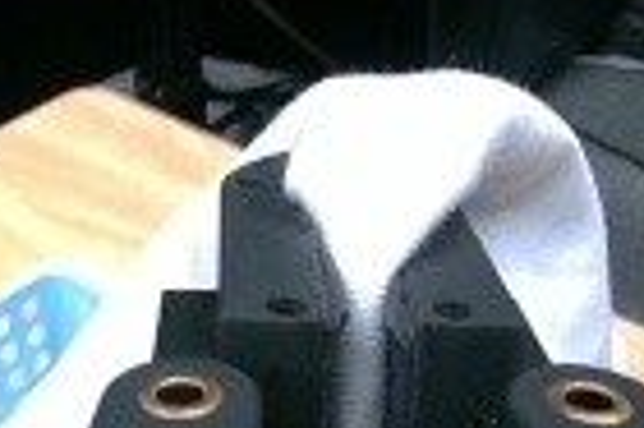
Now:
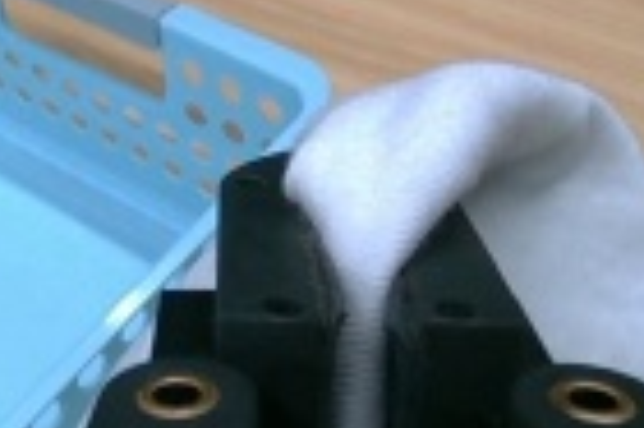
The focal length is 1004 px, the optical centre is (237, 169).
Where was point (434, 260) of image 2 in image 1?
on the gripper
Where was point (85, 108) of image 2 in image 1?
out of view
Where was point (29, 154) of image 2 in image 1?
out of view
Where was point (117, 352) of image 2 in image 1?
out of view
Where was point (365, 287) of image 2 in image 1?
moved
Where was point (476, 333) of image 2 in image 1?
on the gripper
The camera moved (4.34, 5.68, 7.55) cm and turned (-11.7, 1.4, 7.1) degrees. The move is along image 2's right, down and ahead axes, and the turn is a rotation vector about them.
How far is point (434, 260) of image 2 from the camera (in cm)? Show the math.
In image 1: it moves with the camera, so can't triangulate
Estimated depth ≈ 8.7 cm
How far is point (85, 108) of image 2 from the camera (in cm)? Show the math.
In image 1: out of view, so can't triangulate
Estimated depth ≈ 35.0 cm
